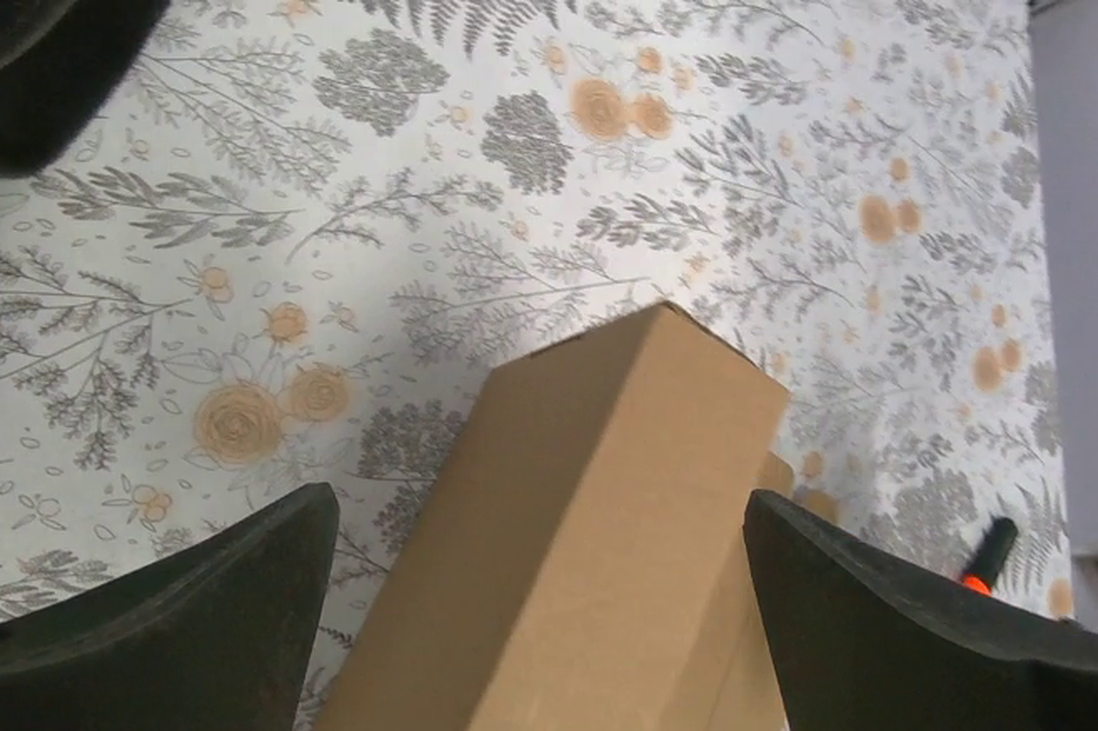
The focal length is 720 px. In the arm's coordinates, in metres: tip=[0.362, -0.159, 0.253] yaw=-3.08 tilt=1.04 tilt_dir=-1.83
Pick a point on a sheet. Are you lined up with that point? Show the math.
Sheet: at (376, 187)
Where the gripper would land if lowered vertically: (317, 478)
Error right in the picture ≈ 0.025 m
Error up in the picture ≈ 0.156 m
Picture right, in the arm's axes = (cos(yaw), sin(yaw)) = (cos(-3.08), sin(-3.08)) = (-0.998, -0.062)
Picture up, in the arm's axes = (-sin(yaw), cos(yaw)) = (0.062, -0.998)
Move = error right · picture right + error up · picture up = 0.025 · (-0.998, -0.062) + 0.156 · (0.062, -0.998) = (-0.015, -0.157) m
Goal = tip + move = (0.362, -0.159) + (-0.015, -0.157) = (0.347, -0.316) m
Distance to move = √((-0.015)² + (-0.157)²) = 0.158 m
Lined up (within 0.02 m)? 0.158 ≥ 0.02, so no
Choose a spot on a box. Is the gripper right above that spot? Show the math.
Box: at (558, 671)
Where the gripper would land if lowered vertically: (317, 478)
Error right in the picture ≈ 0.038 m
Error up in the picture ≈ -0.054 m
Picture right, in the arm's axes = (cos(yaw), sin(yaw)) = (cos(-3.08), sin(-3.08)) = (-0.998, -0.062)
Picture up, in the arm's axes = (-sin(yaw), cos(yaw)) = (0.062, -0.998)
Move = error right · picture right + error up · picture up = 0.038 · (-0.998, -0.062) + (-0.054) · (0.062, -0.998) = (-0.041, 0.052) m
Goal = tip + move = (0.362, -0.159) + (-0.041, 0.052) = (0.321, -0.107) m
Distance to move = √((-0.041)² + 0.052²) = 0.066 m
Lined up (within 0.02 m)? 0.066 ≥ 0.02, so no
